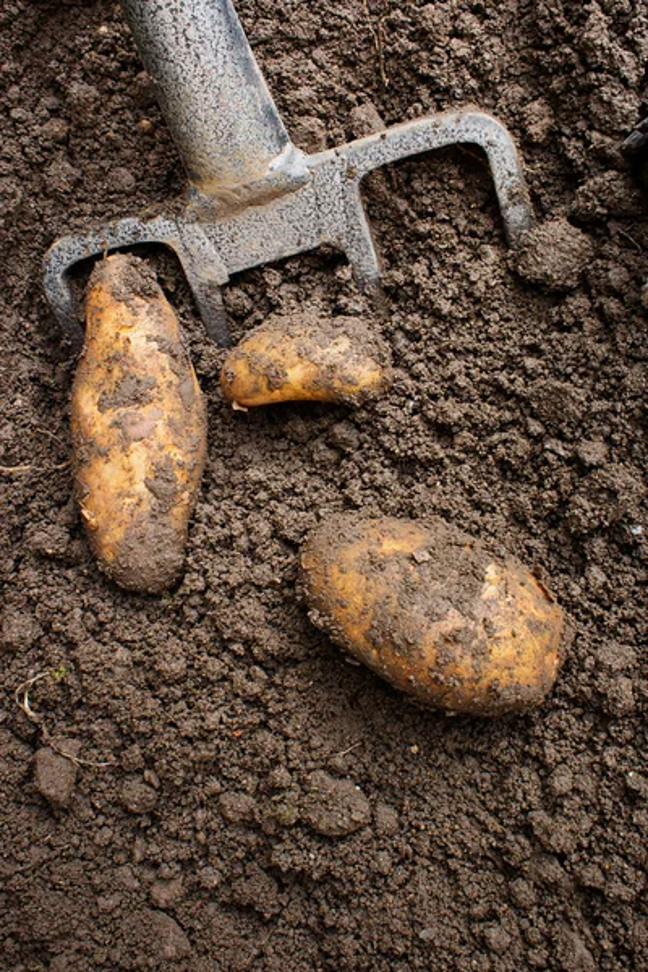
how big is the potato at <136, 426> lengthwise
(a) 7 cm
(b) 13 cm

b

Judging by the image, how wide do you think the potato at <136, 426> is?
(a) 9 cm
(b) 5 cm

b

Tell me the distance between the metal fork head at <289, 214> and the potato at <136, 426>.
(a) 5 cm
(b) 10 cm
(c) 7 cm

b

